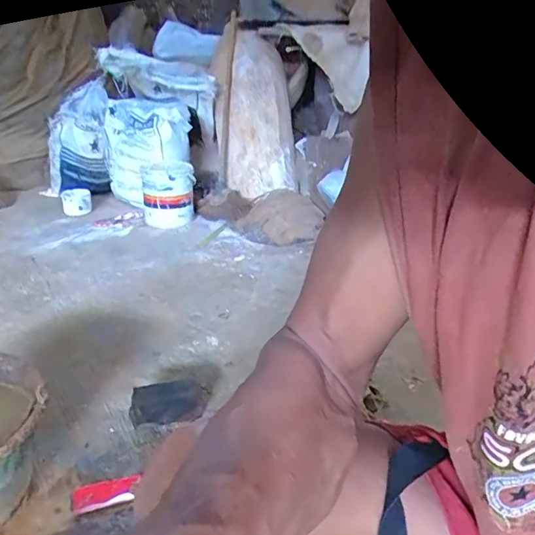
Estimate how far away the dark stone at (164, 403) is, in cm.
91.9
